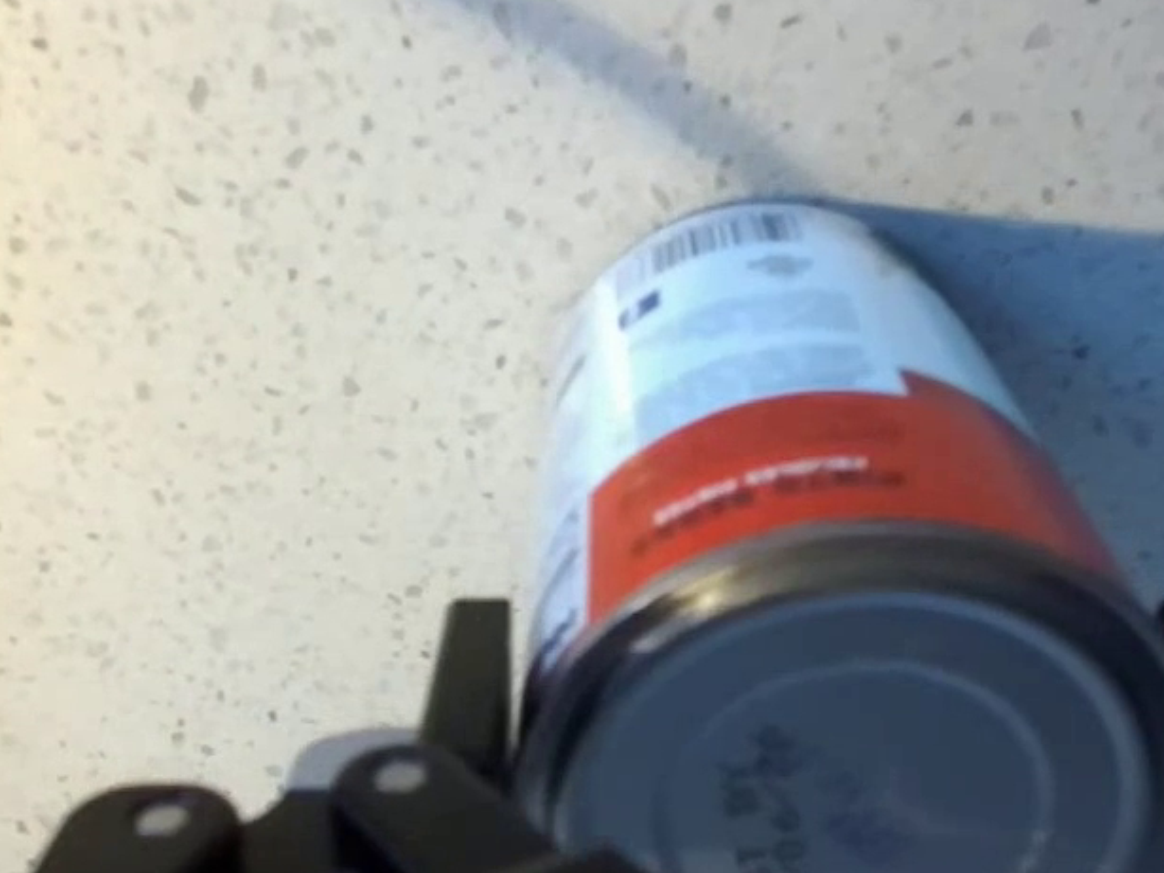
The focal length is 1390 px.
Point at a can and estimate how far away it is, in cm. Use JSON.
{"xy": [864, 709], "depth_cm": 13.8}
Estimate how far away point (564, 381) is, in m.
0.209
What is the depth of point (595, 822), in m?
0.142
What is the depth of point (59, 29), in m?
0.218
